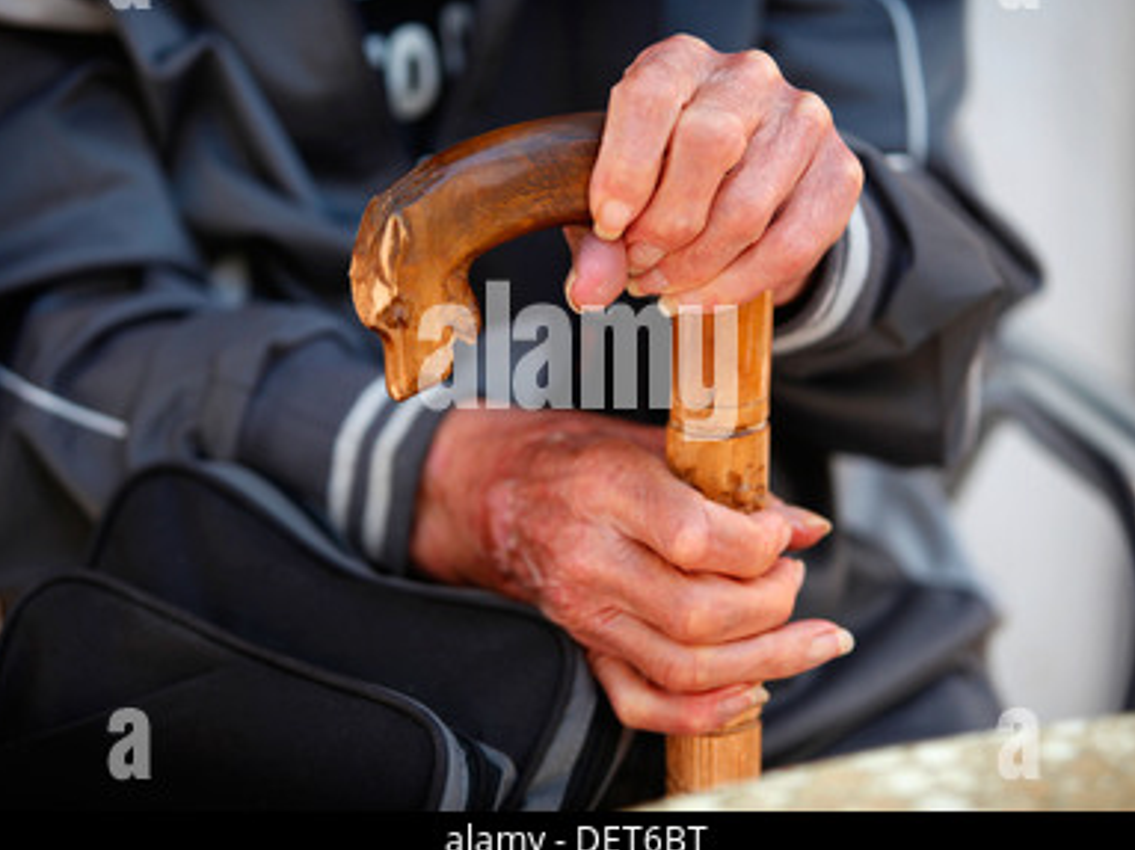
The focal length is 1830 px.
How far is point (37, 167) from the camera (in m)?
0.786
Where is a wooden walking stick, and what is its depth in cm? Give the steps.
Location: (445, 309)
Edges: (434, 161), (754, 771)
Size in the image = √((754 - 434)² + (771 - 161)²) = 689 px
Real size ≈ 19.2 cm
Distance = focal length · real size / size in the image = 1830 · 19.2 / 689 = 51.0 cm
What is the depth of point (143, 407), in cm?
75.2
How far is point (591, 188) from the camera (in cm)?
51.2
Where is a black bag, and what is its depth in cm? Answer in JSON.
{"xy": [271, 673], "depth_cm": 60.5}
